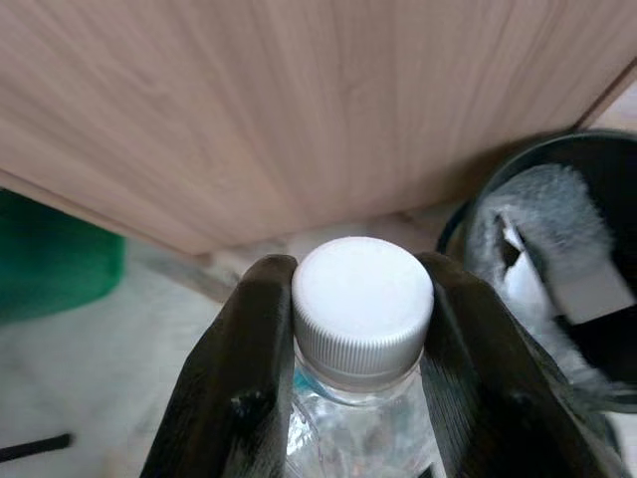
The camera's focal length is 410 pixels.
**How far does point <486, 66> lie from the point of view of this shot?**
355 mm

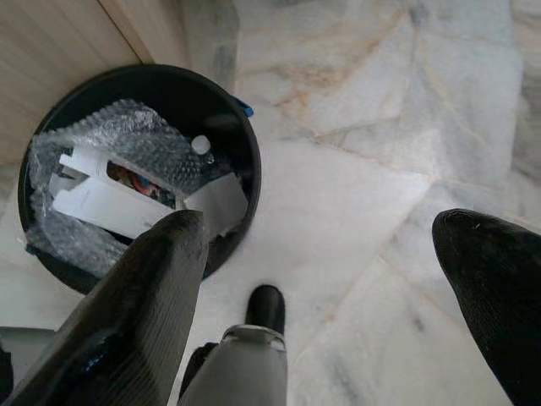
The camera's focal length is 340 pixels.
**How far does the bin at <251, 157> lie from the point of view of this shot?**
438 mm

